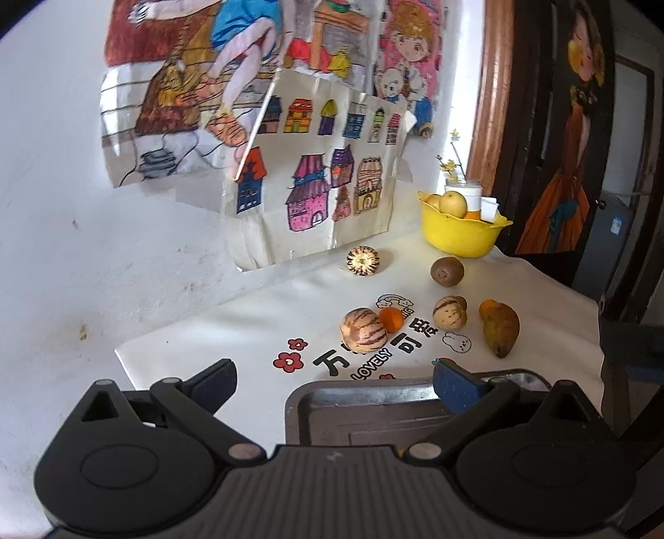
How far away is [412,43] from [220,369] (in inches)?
24.69

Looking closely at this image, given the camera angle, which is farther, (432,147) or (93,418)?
(432,147)

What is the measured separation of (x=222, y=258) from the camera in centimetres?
37.0

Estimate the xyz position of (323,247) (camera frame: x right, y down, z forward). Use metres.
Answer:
(-0.018, -0.064, 0.486)

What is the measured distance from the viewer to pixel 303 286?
0.454 metres

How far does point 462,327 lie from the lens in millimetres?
381

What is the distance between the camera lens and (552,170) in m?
0.821

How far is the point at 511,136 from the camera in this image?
2.176 feet

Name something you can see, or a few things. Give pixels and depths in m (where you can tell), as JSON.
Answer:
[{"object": "small smooth orange", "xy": [391, 319]}, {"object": "metal tray", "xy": [374, 398], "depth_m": 0.279}, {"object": "white printed cloth", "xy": [233, 332], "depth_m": 0.345}]

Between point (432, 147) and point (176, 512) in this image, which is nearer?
point (176, 512)

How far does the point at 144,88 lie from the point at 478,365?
1.567 feet

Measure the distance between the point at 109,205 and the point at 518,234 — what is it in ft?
3.564

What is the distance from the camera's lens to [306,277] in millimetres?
477

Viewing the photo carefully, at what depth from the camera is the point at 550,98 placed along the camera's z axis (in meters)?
0.665

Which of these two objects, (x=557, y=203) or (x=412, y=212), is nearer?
(x=412, y=212)

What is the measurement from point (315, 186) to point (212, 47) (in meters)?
0.248

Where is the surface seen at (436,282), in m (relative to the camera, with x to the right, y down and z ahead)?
(0.176, -0.009, 0.515)

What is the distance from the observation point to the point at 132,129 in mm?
216
